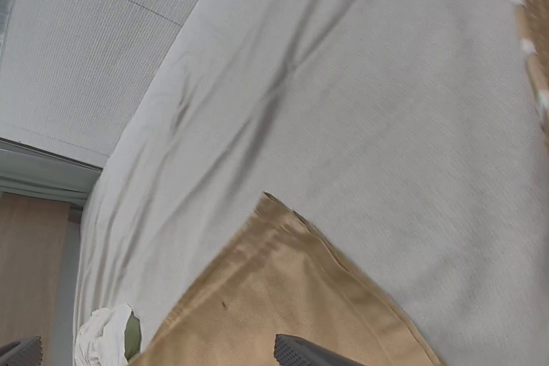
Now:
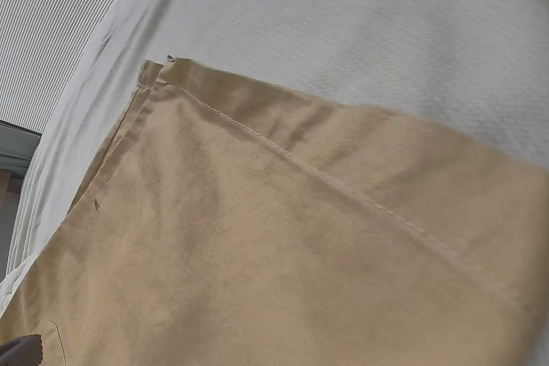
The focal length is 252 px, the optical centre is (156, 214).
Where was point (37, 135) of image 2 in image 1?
[97, 169]
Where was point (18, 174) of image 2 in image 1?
[77, 205]
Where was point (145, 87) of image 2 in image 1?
[264, 219]
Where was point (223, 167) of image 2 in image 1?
[340, 326]
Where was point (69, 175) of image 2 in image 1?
[167, 248]
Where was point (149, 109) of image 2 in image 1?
[274, 246]
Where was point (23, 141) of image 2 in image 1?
[82, 175]
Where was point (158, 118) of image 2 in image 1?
[286, 261]
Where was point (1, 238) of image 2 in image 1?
[65, 268]
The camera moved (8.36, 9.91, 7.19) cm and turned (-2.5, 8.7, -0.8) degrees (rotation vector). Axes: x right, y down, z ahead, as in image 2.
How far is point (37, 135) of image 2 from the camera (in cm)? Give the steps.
In image 1: (97, 169)
Lens distortion: too large to triangulate
Depth by eye ≈ 115.0 cm
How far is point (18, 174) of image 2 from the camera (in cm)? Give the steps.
In image 1: (77, 205)
Lens distortion: too large to triangulate
Depth by eye ≈ 123.7 cm
